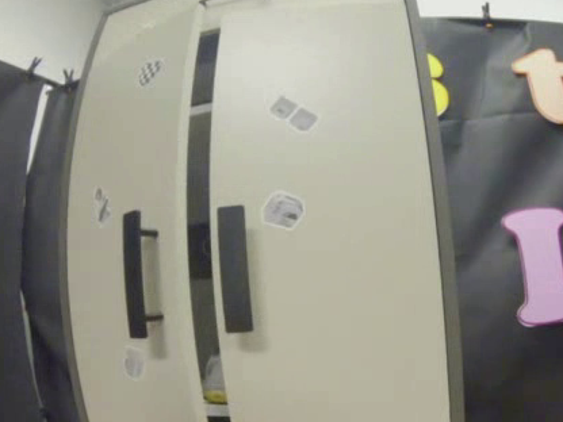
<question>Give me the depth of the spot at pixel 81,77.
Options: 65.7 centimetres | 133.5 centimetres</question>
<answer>65.7 centimetres</answer>
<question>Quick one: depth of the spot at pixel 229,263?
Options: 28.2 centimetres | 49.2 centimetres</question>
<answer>49.2 centimetres</answer>
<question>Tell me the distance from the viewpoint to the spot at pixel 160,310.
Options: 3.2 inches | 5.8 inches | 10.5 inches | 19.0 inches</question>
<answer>19.0 inches</answer>
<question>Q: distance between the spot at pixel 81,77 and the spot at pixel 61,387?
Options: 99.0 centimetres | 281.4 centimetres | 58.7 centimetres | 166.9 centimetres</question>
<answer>99.0 centimetres</answer>
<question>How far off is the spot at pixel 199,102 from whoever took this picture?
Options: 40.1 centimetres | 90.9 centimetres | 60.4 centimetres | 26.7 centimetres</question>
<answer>60.4 centimetres</answer>
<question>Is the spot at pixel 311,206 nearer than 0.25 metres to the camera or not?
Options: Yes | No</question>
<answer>No</answer>
